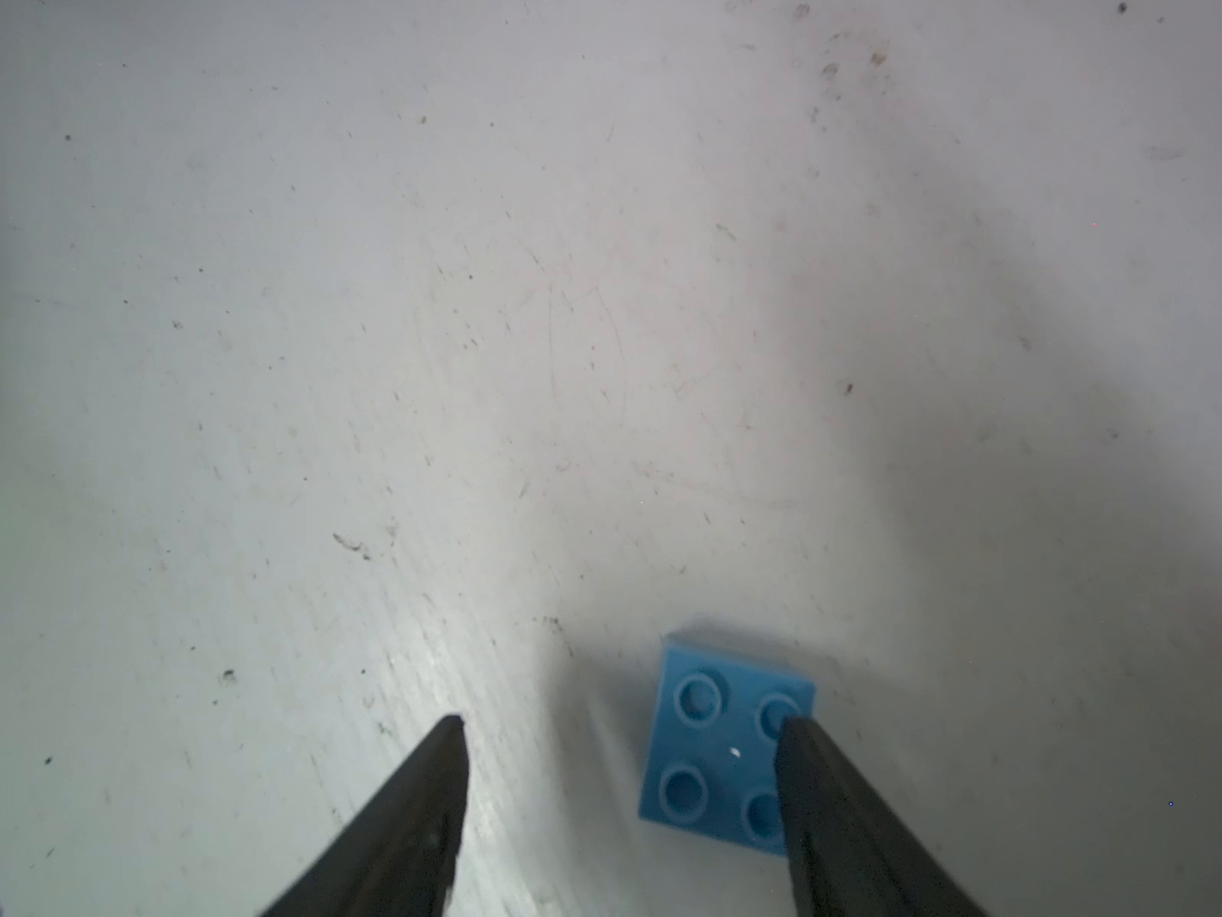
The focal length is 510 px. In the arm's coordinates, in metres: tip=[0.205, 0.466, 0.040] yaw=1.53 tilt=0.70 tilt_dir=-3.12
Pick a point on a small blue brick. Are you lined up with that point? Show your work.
Small blue brick: pixel (726, 701)
Going straight down, the gripper lands at: (627, 711)
Gap right in the picture ≈ 0.022 m
Gap up in the picture ≈ 0.005 m
Picture right, in the arm's axes = (cos(yaw), sin(yaw)) = (cos(1.53), sin(1.53)) = (0.041, 0.999)
Picture up, in the arm's axes = (-sin(yaw), cos(yaw)) = (-0.999, 0.041)
Move = gap right × picture right + gap up × picture up = 0.022 × (0.041, 0.999) + 0.005 × (-0.999, 0.041) = (-0.004, 0.022) m
New position = tip + move = (0.205, 0.466) + (-0.004, 0.022) = (0.201, 0.488) m
Length of the move = √((-0.004)² + 0.022²) = 0.022 m
Lined up (within 0.02 m)? 0.022 ≥ 0.02, so no
